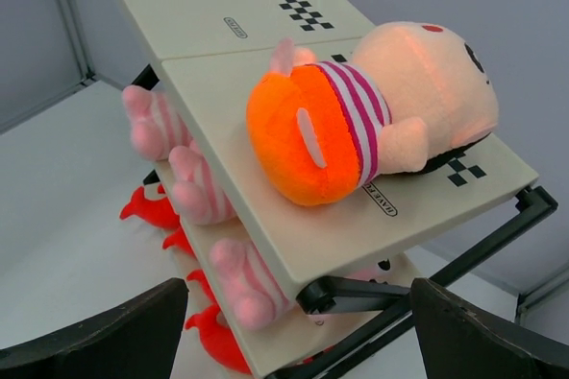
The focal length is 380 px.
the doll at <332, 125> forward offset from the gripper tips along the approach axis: 3.4 inches
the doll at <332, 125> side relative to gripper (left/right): Right
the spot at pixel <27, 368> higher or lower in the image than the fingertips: Lower
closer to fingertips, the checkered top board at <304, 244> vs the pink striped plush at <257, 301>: The checkered top board
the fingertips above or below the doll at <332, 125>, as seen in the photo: Below
